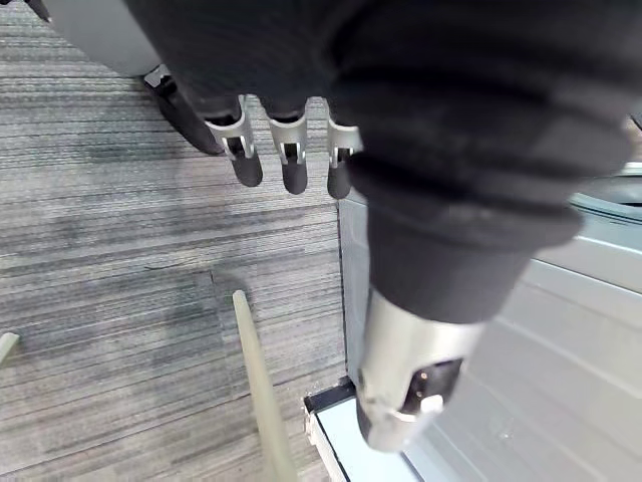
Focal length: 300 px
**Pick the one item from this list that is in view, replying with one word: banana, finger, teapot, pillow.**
Finger

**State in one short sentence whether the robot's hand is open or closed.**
The hand is open, with its fingers extended.

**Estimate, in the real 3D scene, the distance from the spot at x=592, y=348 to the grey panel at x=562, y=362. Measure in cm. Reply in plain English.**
They're about 2.8 cm apart.

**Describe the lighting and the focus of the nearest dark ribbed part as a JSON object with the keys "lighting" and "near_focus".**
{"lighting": "bright", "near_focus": "blurry"}

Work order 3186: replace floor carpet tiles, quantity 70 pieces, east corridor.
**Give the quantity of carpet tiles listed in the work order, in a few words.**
70 pieces

